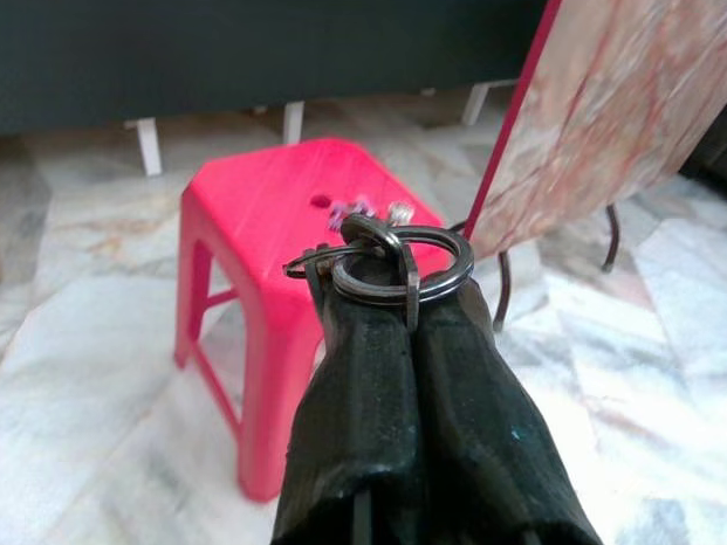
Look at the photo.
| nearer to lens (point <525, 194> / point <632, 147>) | point <525, 194> |
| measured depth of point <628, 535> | 85 cm |
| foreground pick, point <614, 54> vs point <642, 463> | point <614, 54> |
